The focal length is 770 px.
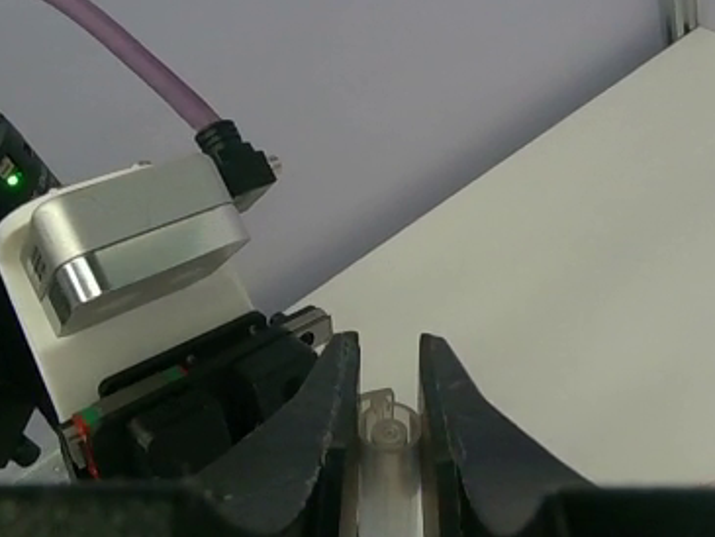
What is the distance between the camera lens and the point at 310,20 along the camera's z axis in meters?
0.699

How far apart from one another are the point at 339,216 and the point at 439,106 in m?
0.160

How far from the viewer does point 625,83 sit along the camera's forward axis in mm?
868

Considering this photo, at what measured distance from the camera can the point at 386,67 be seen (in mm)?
762

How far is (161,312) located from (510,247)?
59.4cm

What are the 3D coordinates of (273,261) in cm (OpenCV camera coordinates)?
(-8.8, -0.8, 81.9)

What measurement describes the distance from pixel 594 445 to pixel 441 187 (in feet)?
1.257

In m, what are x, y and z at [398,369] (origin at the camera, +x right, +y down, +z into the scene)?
(0.038, 0.092, 0.708)

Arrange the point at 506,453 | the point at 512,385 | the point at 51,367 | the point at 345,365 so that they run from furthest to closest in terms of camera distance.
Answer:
the point at 512,385 → the point at 51,367 → the point at 345,365 → the point at 506,453

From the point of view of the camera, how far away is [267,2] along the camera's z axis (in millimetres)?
671

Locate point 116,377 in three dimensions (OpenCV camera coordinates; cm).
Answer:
(-6.1, 2.8, 19.9)

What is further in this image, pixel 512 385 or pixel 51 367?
pixel 512 385

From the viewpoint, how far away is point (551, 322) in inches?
26.82

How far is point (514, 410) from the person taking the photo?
63.5 centimetres

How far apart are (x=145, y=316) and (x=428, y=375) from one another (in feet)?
0.340

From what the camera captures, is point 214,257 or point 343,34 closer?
point 214,257

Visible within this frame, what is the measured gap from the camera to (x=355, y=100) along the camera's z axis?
2.511 ft

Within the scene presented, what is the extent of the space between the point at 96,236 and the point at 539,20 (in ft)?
2.490

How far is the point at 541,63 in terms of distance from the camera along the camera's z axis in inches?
33.75

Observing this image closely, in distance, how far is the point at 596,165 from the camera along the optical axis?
2.606 ft

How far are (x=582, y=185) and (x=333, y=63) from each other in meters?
0.282

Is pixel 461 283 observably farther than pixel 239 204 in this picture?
Yes

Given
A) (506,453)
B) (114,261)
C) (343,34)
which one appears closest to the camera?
(506,453)
